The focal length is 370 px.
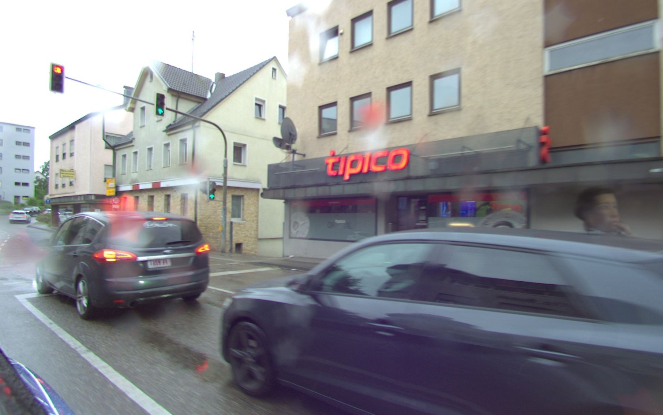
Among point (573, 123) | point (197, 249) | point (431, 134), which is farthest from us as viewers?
point (431, 134)

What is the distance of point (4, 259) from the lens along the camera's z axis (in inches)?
543

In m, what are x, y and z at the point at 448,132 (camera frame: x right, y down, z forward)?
(3.26, -2.05, 10.21)

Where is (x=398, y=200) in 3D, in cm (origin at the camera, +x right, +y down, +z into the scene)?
(220, -24, 1198)

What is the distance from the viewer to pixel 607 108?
7937 mm

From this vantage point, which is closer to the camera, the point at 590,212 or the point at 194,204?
the point at 590,212

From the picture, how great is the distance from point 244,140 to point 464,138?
1389 centimetres

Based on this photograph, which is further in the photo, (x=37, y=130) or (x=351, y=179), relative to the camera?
(x=37, y=130)

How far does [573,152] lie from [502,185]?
1935 millimetres

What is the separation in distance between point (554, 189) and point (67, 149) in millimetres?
41532

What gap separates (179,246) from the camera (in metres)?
5.66

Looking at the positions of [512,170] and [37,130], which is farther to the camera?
[37,130]

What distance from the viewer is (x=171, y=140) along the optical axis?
20.9m

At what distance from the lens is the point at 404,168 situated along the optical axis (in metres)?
9.81

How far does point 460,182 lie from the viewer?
879 cm

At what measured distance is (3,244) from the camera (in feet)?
69.4

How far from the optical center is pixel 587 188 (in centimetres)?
810

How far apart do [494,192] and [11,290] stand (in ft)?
36.9

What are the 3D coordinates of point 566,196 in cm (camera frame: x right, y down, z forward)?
(543, -24, 840)

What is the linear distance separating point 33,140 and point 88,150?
65.3 meters

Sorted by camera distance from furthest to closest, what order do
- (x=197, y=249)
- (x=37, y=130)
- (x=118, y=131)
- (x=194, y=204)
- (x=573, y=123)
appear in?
(x=37, y=130) → (x=118, y=131) → (x=194, y=204) → (x=573, y=123) → (x=197, y=249)

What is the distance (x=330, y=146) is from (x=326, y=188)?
213cm

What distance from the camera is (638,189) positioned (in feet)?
24.7
